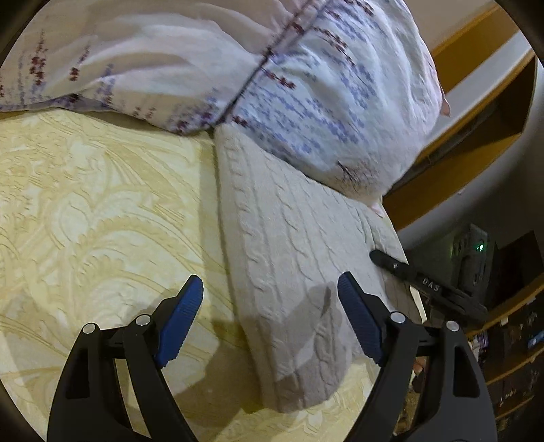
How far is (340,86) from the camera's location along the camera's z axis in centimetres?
19.5

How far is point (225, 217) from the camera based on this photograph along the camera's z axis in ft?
0.513

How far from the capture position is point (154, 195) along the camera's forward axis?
14.3cm

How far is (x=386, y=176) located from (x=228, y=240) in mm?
324

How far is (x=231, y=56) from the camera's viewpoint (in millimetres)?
158

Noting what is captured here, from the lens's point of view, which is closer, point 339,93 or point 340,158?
point 339,93

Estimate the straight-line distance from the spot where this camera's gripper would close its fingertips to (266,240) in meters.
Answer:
0.026

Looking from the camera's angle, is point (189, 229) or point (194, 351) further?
point (189, 229)

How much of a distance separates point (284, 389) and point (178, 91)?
24.3cm

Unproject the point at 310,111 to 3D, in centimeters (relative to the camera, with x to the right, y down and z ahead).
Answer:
(4.5, -12.5, 21.4)

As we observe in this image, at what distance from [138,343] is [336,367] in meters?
0.126

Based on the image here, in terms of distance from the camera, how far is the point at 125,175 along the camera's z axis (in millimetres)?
133

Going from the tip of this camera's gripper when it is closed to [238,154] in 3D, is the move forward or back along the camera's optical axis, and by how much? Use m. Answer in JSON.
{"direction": "forward", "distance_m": 0.049}

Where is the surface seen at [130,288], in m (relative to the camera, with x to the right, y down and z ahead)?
(-0.085, 0.041, 0.101)

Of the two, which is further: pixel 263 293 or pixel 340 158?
pixel 340 158

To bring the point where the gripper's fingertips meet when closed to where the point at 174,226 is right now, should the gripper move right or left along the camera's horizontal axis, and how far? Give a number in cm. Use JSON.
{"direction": "left", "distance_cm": 7.1}

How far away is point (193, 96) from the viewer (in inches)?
6.45

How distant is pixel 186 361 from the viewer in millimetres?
98

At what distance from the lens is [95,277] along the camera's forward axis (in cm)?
8.7

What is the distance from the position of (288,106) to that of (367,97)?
4.32 inches

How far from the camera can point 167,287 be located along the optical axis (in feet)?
0.384

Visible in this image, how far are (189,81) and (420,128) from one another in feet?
1.249

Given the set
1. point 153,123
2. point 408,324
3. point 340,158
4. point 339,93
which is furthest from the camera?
point 340,158

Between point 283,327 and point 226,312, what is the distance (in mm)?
43

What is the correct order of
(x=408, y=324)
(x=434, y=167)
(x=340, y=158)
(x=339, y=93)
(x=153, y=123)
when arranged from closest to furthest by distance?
(x=408, y=324)
(x=153, y=123)
(x=339, y=93)
(x=340, y=158)
(x=434, y=167)

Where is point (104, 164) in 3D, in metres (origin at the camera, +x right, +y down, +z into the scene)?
(-0.131, -0.044, 0.122)

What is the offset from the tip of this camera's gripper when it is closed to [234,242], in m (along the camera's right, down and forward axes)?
(-0.025, -0.020, 0.013)
